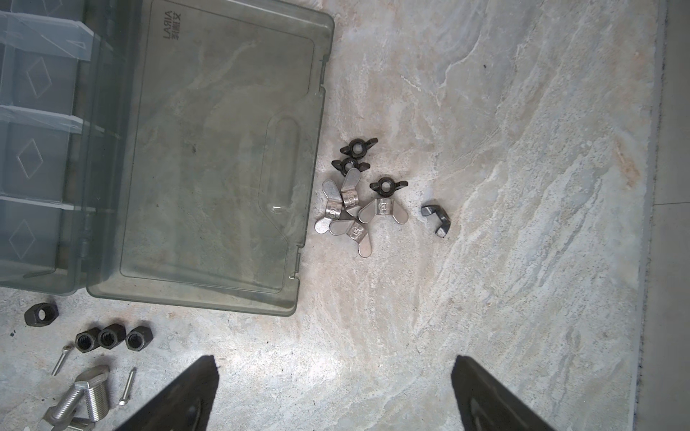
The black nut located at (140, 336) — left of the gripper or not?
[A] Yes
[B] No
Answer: A
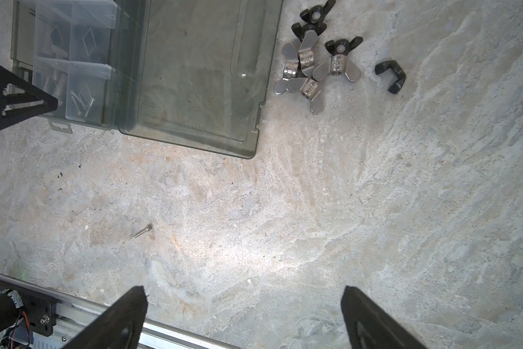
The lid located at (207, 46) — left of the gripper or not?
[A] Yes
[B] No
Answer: A
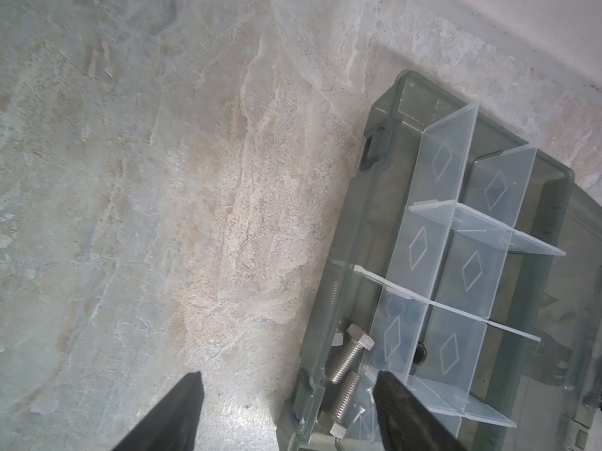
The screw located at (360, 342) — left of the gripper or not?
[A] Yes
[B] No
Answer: B
